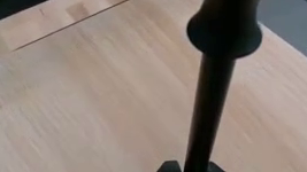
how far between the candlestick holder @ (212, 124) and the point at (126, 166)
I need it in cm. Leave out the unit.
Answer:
12.0
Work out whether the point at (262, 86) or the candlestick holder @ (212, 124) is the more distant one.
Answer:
point at (262, 86)
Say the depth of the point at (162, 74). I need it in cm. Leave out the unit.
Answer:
23.2
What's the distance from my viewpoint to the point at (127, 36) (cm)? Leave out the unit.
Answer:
25.6
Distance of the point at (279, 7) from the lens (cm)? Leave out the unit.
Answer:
186.0
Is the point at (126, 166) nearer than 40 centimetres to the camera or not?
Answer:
Yes.
